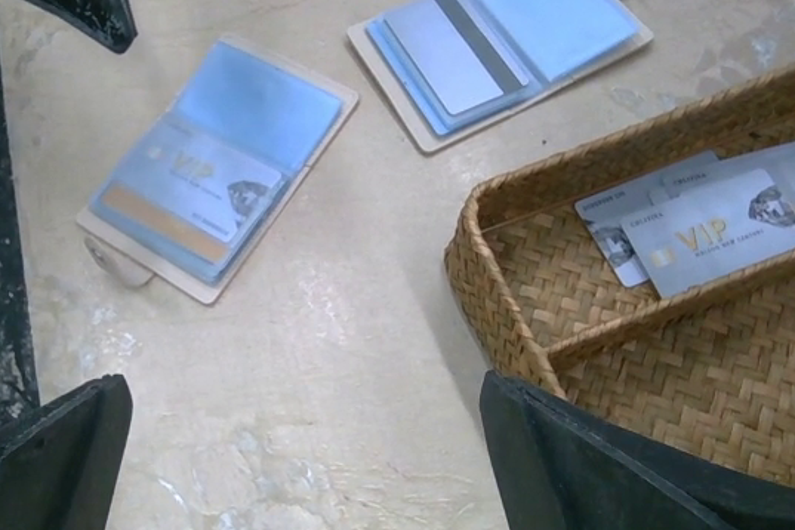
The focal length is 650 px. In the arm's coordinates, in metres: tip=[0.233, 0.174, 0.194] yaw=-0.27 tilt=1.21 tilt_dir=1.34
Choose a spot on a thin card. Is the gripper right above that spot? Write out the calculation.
Thin card: pixel (700, 236)
Going straight down, the gripper lands at: (346, 509)
Gap right in the picture ≈ 0.190 m
Gap up in the picture ≈ 0.125 m
Picture right, in the arm's axes = (cos(yaw), sin(yaw)) = (cos(-0.27), sin(-0.27)) = (0.964, -0.267)
Picture up, in the arm's axes = (-sin(yaw), cos(yaw)) = (0.267, 0.964)
Move = gap right · picture right + gap up · picture up = 0.190 · (0.964, -0.267) + 0.125 · (0.267, 0.964) = (0.217, 0.070) m
Goal = tip + move = (0.233, 0.174) + (0.217, 0.070) = (0.450, 0.244) m
Distance to move = √(0.217² + 0.070²) = 0.228 m
Lined up (within 0.02 m)? 0.228 ≥ 0.02, so no
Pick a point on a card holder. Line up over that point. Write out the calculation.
Card holder: pixel (185, 203)
Going straight down, the gripper lands at: (346, 509)
Gap right in the picture ≈ -0.084 m
Gap up in the picture ≈ 0.165 m
Picture right, in the arm's axes = (cos(yaw), sin(yaw)) = (cos(-0.27), sin(-0.27)) = (0.964, -0.267)
Picture up, in the arm's axes = (-sin(yaw), cos(yaw)) = (0.267, 0.964)
Move = gap right · picture right + gap up · picture up = -0.084 · (0.964, -0.267) + 0.165 · (0.267, 0.964) = (-0.037, 0.181) m
Goal = tip + move = (0.233, 0.174) + (-0.037, 0.181) = (0.196, 0.355) m
Distance to move = √((-0.037)² + 0.181²) = 0.185 m
Lined up before moving (within 0.02 m)? 0.185 ≥ 0.02, so no
